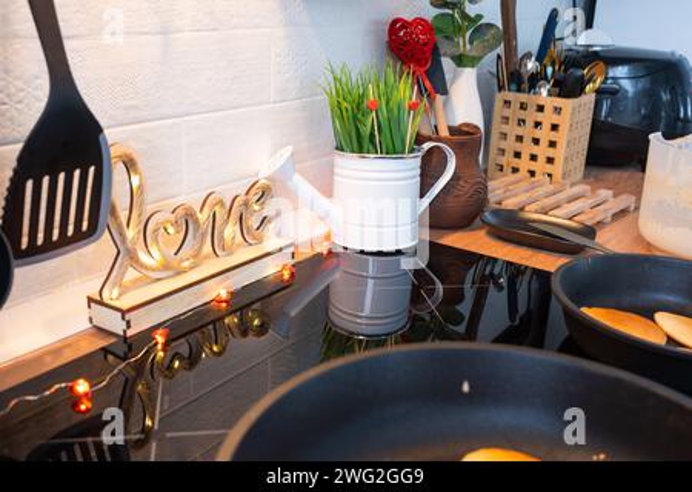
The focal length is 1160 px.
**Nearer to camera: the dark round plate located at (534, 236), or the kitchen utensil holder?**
dark round plate

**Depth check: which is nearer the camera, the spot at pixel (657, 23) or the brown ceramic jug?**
brown ceramic jug

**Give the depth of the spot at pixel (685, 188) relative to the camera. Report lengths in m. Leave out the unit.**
1.53

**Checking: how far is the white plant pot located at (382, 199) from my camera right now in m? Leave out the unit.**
1.48

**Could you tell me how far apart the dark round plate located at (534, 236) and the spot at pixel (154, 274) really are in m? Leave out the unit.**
0.54

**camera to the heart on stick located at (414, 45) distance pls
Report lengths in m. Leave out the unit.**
1.59

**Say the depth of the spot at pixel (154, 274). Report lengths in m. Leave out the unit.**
1.30

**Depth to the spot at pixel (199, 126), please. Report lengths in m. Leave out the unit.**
1.39

